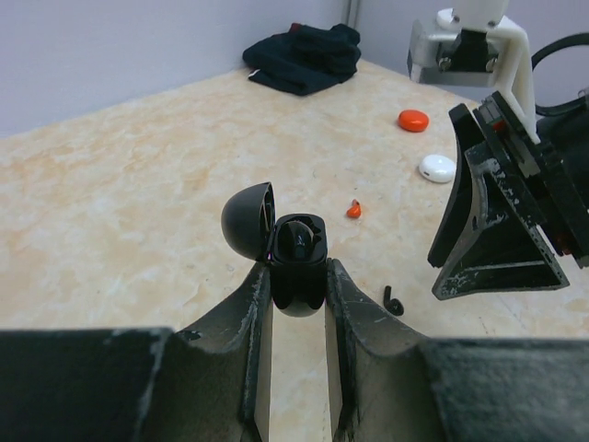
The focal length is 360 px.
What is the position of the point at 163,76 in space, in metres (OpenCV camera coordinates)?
(-0.235, -0.251, 0.619)

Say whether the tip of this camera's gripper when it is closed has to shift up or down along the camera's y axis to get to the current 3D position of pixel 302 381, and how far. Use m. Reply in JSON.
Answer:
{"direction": "down", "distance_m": 0.105}

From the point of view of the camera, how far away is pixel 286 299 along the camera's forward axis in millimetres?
128

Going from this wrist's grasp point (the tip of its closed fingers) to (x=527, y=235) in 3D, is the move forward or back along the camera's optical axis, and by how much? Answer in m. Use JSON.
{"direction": "forward", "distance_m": 0.052}

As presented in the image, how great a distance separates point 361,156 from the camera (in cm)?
51.8

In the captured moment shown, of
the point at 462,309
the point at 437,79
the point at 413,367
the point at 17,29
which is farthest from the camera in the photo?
the point at 17,29

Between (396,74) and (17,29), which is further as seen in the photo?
(396,74)

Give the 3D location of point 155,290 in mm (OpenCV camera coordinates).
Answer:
(-131, 63, 329)

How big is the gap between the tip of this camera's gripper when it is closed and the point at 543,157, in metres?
0.123

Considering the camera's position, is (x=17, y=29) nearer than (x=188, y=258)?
No

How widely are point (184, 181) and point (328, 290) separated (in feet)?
1.181

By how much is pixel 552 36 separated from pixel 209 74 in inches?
24.28

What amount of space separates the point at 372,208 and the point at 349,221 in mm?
40

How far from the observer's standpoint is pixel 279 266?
0.402 ft

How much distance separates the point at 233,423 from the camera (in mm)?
67

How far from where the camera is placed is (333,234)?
1.307 ft

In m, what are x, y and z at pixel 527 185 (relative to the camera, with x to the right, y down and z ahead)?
(0.117, -0.018, 0.183)

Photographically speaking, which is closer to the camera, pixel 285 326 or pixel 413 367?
pixel 413 367

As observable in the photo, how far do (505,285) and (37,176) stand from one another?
1.663ft

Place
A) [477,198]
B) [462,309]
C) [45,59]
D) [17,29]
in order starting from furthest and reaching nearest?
[45,59] → [17,29] → [462,309] → [477,198]

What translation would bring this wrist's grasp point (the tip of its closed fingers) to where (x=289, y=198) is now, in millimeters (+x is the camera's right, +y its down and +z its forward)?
(-13, -47, 289)

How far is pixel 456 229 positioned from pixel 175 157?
0.372 metres

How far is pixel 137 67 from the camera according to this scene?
57.9cm

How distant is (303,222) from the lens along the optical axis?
13.9 centimetres

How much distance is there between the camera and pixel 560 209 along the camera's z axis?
0.179 meters

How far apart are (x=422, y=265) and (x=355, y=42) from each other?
524 mm

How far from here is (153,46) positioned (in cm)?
57.8
